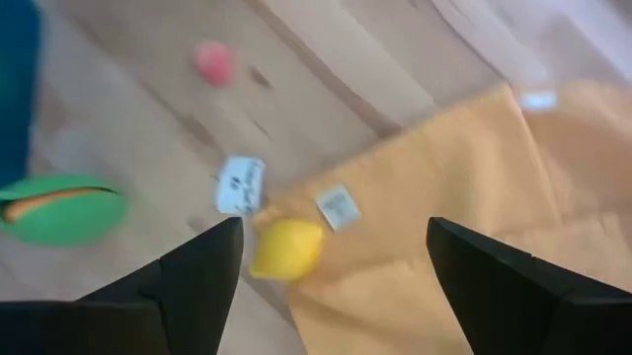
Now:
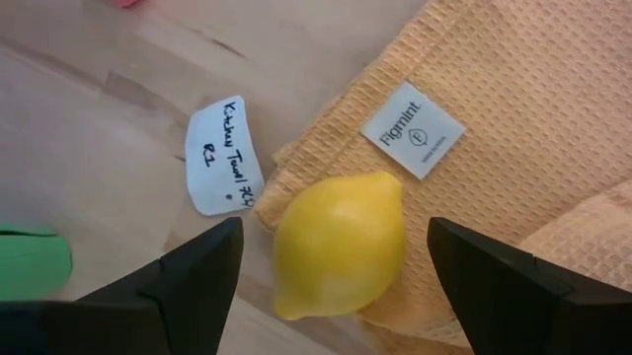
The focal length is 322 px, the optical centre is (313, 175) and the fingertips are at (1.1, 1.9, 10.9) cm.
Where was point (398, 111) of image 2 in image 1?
[334, 196]
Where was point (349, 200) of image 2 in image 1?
[300, 233]
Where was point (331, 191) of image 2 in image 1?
[291, 225]
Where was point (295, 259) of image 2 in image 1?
[269, 251]
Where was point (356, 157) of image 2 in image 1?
[309, 211]
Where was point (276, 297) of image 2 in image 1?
[251, 266]
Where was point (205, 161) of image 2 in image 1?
[230, 185]
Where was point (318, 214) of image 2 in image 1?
[282, 234]
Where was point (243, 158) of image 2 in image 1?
[252, 191]
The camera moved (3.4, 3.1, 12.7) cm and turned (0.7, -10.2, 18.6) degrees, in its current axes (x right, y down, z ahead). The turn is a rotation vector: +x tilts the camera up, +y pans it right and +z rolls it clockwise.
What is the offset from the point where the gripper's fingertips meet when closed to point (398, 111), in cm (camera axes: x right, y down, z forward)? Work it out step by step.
Match in image 1: (334, 196)
Lens distortion: small
Corrected for the turn = (334, 196) rotated by (-0.7, 10.2, -18.6) degrees = (398, 183)
Shift in y = 183 - 111 = 72 px
Pixels from centre = 183 - 175 = 8 px
Depth = (focal length * move down - pixels from centre * move ahead) / shift = (322 * 3.1 - 8 * 12.7) / 72 = (998.2 - 101.6) / 72 = 896.6 / 72 = 12.5 cm
Right of the camera = (x - centre x) * depth / focal length = (398 - 313) * 12.5 / 322 = 3.3 cm
Down from the camera = (y - centre y) * depth / focal length = (111 - 175) * 12.5 / 322 = -2.5 cm
From the fingertips = (right, down, depth) - fingertips = (3.3, -2.5, 12.5) - (1.1, 1.9, 10.9) = (2.2, -4.4, 1.6) cm
Between the fingers? no
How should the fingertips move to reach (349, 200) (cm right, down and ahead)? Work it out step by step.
Match in image 1: (300, 233)
Lens distortion: small
Corrected for the turn = (300, 233) rotated by (-0.7, 10.2, -18.6) degrees = (377, 230)
Shift in y = 230 - 200 = 30 px
Pixels from centre = 230 - 175 = 55 px
Depth = (focal length * move down - pixels from centre * move ahead) / shift = (322 * 3.1 - 55 * 12.7) / 30 = (998.2 - 698.5) / 30 = 299.7 / 30 = 10.0 cm
Right of the camera = (x - centre x) * depth / focal length = (349 - 313) * 10.0 / 322 = 1.1 cm
Down from the camera = (y - centre y) * depth / focal length = (200 - 175) * 10.0 / 322 = 0.8 cm
From the fingertips = (right, down, depth) - fingertips = (1.1, 0.8, 10.0) - (1.1, 1.9, 10.9) = (0.0, -1.1, -0.9) cm
Between the fingers? maybe
